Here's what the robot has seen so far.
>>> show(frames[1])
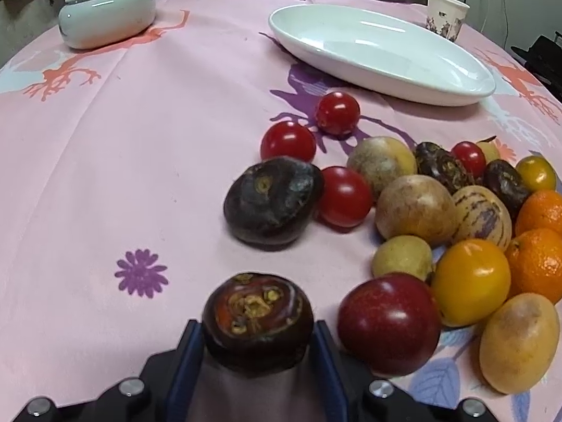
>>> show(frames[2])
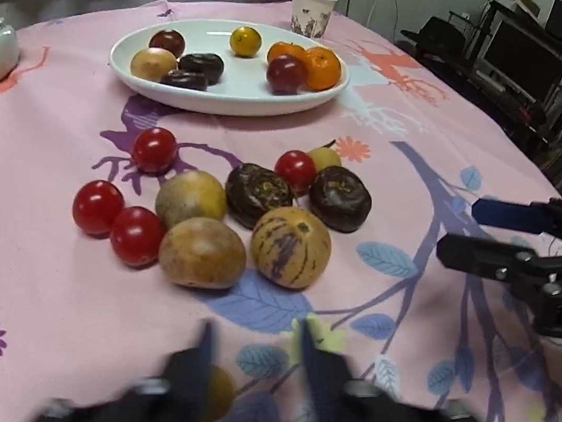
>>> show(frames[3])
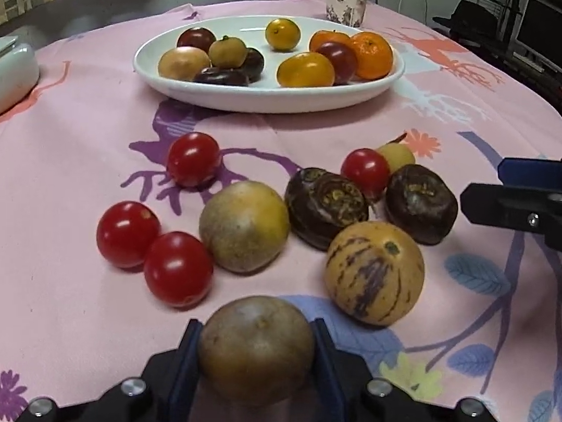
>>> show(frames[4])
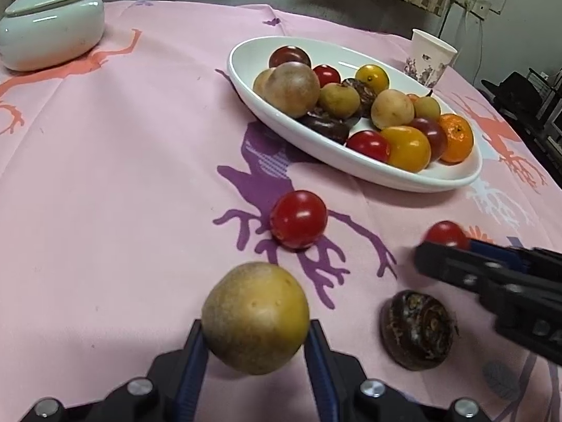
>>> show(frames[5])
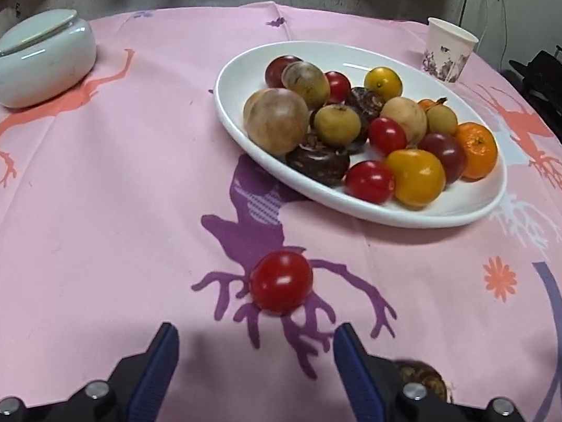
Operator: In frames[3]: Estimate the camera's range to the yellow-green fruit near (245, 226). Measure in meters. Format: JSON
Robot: {"value_m": 0.129}
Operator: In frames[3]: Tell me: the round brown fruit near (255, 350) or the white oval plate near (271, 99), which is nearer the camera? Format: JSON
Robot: {"value": "round brown fruit"}
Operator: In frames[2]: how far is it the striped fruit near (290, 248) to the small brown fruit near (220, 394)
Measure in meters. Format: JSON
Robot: {"value_m": 0.072}
